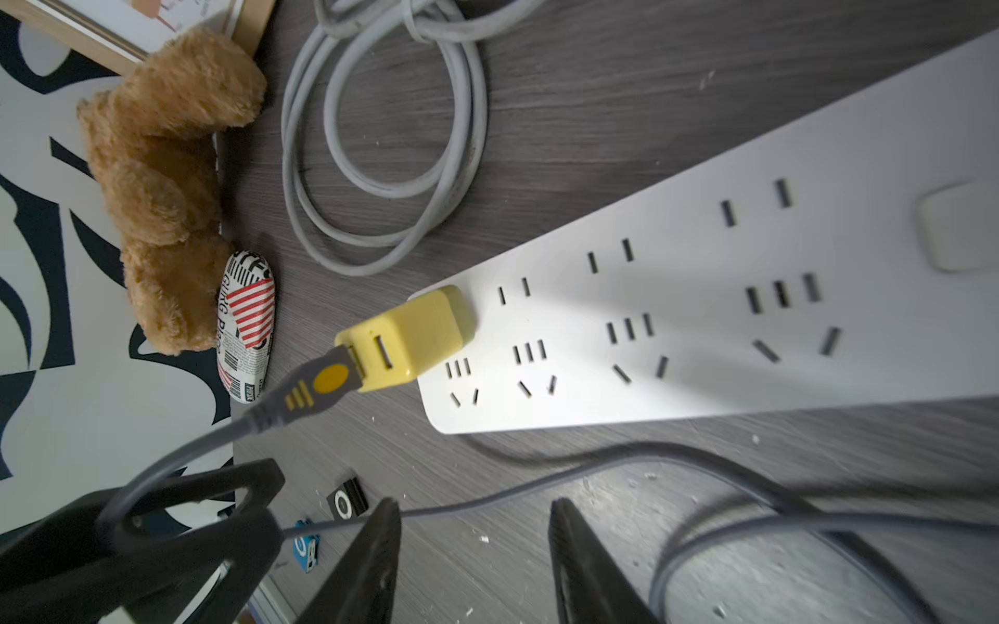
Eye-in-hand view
Measured across, the yellow adapter seen at (x=400, y=343) comes to 2.6 centimetres.
The nearer to the camera, of the yellow adapter seen at (x=400, y=343) and the white power strip seen at (x=751, y=289), is the white power strip.
The segment joining the yellow adapter seen at (x=400, y=343) and the white power strip seen at (x=751, y=289) has a length of 11.2 centimetres.
